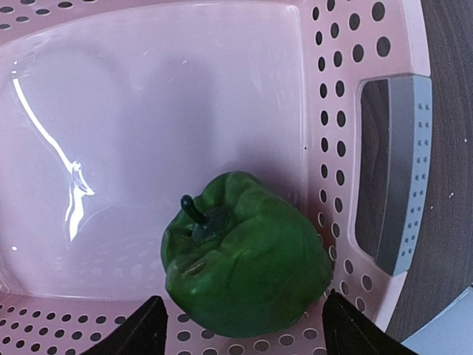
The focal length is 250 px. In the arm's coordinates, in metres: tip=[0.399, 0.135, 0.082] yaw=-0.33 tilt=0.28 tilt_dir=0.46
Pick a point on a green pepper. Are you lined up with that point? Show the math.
Green pepper: at (247, 264)
Spot straight below the gripper: (243, 308)
Gap right in the picture ≈ 0.002 m
Gap up in the picture ≈ 0.022 m
Picture right, in the arm's axes = (cos(yaw), sin(yaw)) = (cos(-0.33), sin(-0.33)) = (0.946, -0.324)
Picture up, in the arm's axes = (-sin(yaw), cos(yaw)) = (0.324, 0.946)
Move = gap right · picture right + gap up · picture up = 0.002 · (0.946, -0.324) + 0.022 · (0.324, 0.946) = (0.009, 0.020) m
New position = tip + move = (0.399, 0.135) + (0.009, 0.020) = (0.408, 0.155) m
Distance to move = √(0.009² + 0.020²) = 0.022 m
Lined up (within 0.02 m)? 0.022 ≥ 0.02, so no
